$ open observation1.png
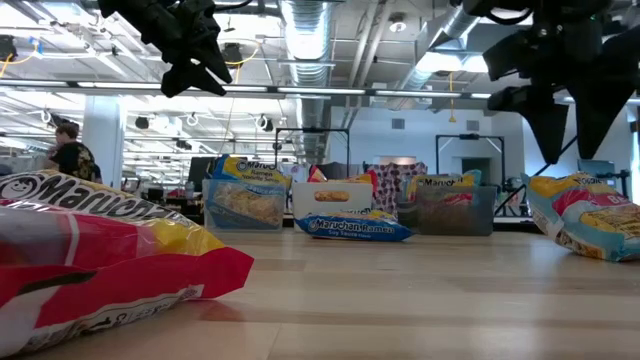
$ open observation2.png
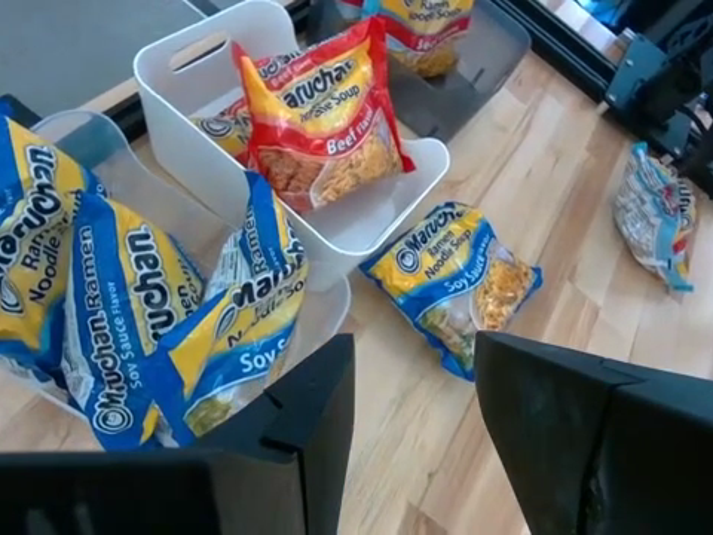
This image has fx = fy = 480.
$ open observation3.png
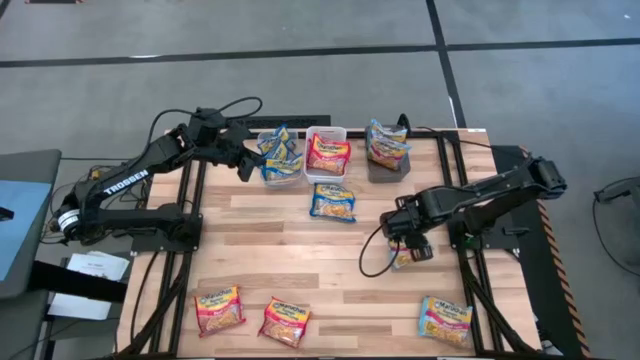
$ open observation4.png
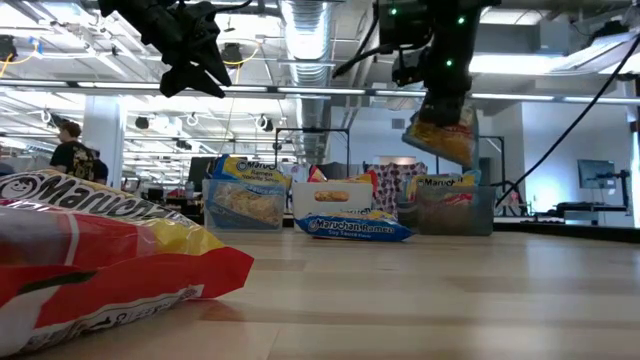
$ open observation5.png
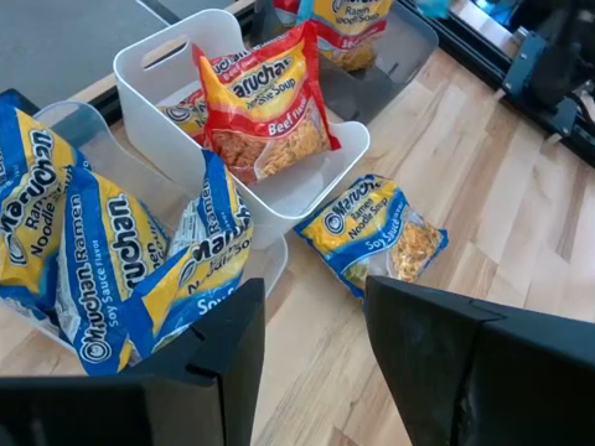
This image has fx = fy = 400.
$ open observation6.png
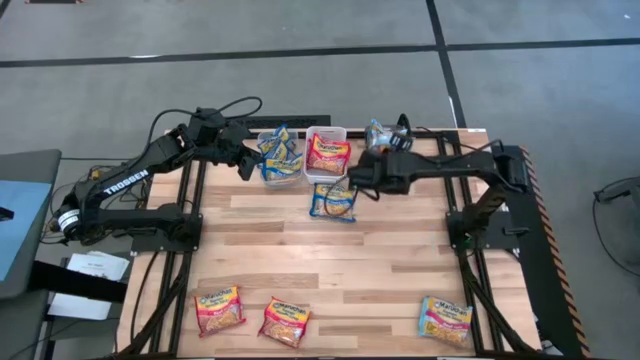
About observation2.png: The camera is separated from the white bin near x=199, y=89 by 36.9 cm.
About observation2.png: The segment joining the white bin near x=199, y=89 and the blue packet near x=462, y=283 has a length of 25.0 cm.
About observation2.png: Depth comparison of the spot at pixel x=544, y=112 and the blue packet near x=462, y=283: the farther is the spot at pixel x=544, y=112.
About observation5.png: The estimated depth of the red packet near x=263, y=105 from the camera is 32.4 cm.
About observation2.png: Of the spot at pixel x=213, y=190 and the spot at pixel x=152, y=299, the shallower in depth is the spot at pixel x=152, y=299.
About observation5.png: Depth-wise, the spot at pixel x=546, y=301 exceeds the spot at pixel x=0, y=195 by 26.5 cm.
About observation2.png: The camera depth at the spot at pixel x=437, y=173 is 36.2 cm.
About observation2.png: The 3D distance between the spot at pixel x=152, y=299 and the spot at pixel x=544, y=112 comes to 52.4 cm.
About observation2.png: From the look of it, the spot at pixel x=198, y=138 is 30.3 cm from the camera.
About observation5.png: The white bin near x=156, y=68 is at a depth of 34.9 cm.
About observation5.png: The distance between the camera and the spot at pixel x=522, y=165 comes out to 58.8 cm.
